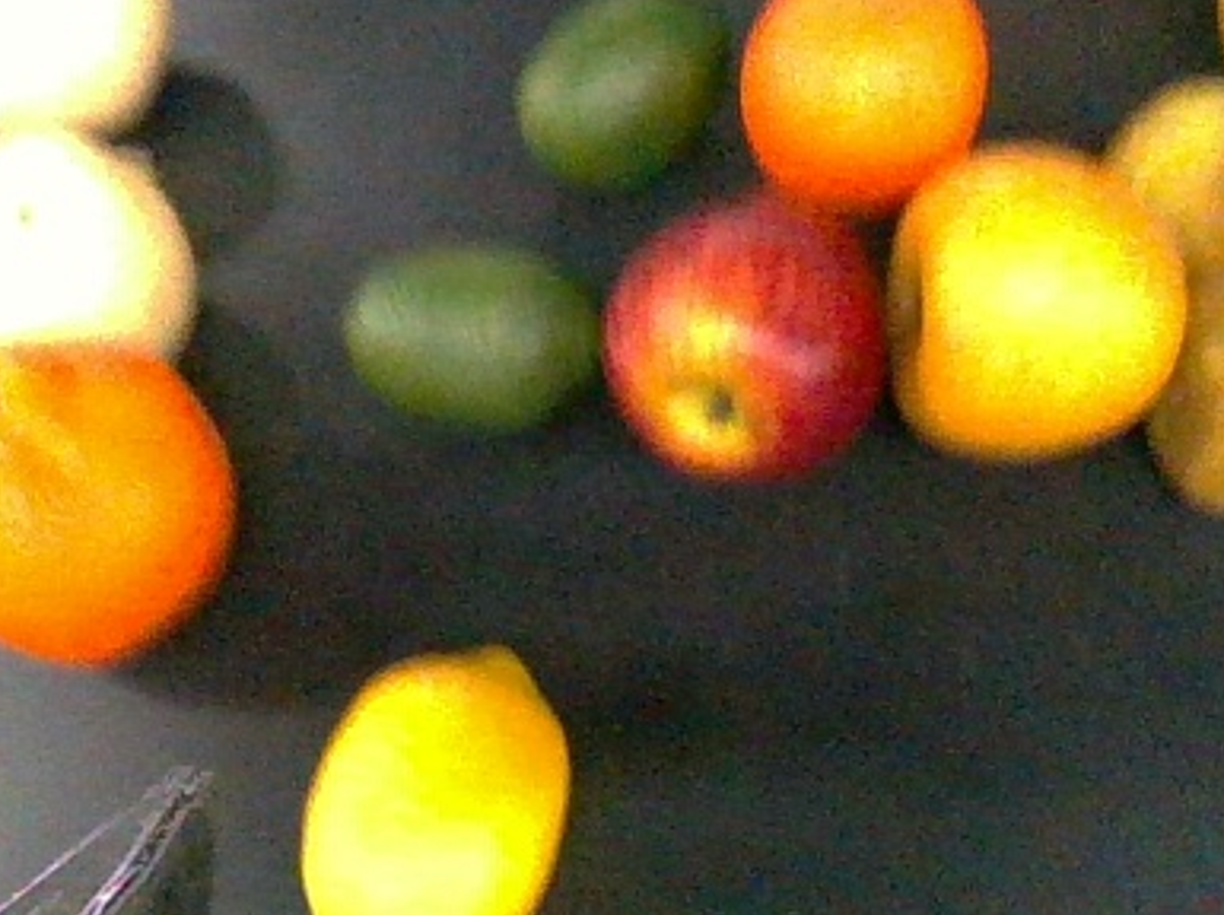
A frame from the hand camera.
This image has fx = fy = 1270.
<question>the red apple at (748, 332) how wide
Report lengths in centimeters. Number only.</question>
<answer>7.9</answer>
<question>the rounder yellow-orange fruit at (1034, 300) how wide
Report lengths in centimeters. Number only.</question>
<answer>8.0</answer>
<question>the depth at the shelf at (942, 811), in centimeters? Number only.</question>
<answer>34.5</answer>
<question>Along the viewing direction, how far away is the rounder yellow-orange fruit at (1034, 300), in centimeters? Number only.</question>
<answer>33.7</answer>
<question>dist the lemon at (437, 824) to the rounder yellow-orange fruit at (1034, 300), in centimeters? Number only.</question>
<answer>20.6</answer>
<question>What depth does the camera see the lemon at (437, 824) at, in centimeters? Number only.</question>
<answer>30.2</answer>
